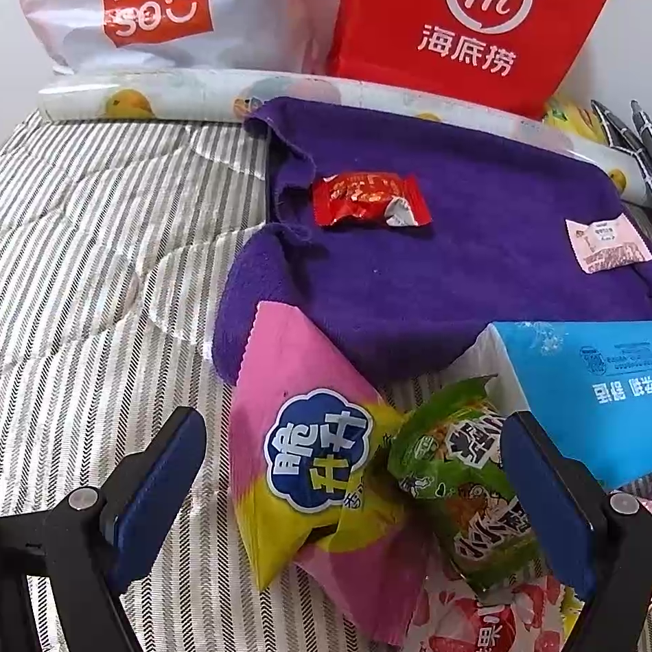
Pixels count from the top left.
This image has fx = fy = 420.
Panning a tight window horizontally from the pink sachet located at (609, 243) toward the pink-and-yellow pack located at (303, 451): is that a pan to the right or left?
left
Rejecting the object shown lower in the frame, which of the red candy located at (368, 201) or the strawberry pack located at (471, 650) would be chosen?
the red candy
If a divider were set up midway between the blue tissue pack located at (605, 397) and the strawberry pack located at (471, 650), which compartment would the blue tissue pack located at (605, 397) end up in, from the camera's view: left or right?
right
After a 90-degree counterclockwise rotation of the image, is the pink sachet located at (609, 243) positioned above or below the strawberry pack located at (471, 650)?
above
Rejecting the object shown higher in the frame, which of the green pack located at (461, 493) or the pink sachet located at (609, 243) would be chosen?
the green pack
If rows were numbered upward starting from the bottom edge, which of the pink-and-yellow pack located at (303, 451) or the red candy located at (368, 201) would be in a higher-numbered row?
the red candy
